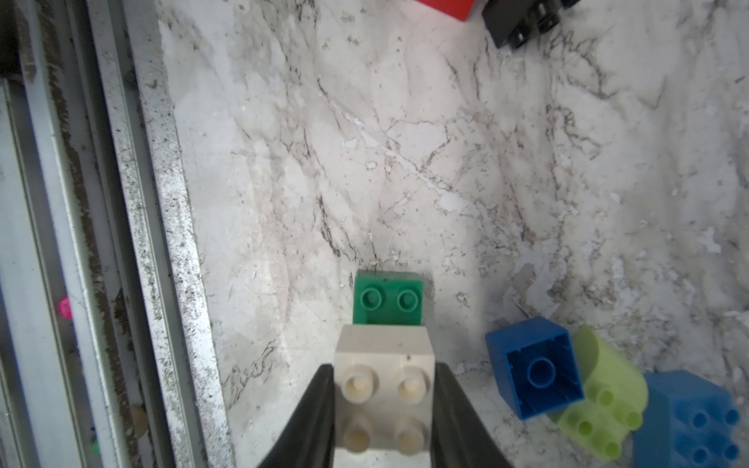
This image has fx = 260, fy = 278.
how far till the fingertips are even with the blue brick at (531, 355)
Options: 9.2 centimeters | 1.3 centimeters | 2.5 centimeters | 4.8 centimeters
=> 2.5 centimeters
To aim at the lime brick at (599, 420), where should the TCP go, across and up or down?
Options: 10.4 centimeters right, 4.0 centimeters down | 10.4 centimeters left, 4.0 centimeters up | 10.4 centimeters left, 4.0 centimeters down | 10.4 centimeters right, 4.0 centimeters up
=> 10.4 centimeters right, 4.0 centimeters down
Depth reading at the white square lego brick at (383, 361)?
Options: 4.8 centimeters | 22.8 centimeters | 13.6 centimeters | 8.1 centimeters
=> 8.1 centimeters
How much does the wrist need to advance for the fingertips to be even with the lime brick at (599, 420)?
=> 1.1 centimeters.
Could you work out how far sideways the hand has to go to line up with the blue brick at (531, 355)?
Options: 7.2 centimeters left | 7.2 centimeters right
=> 7.2 centimeters right
how far to strafe and how far to raise or lower to aim at the white square lego brick at (383, 361)
=> 0.2 centimeters right, 1.9 centimeters up.
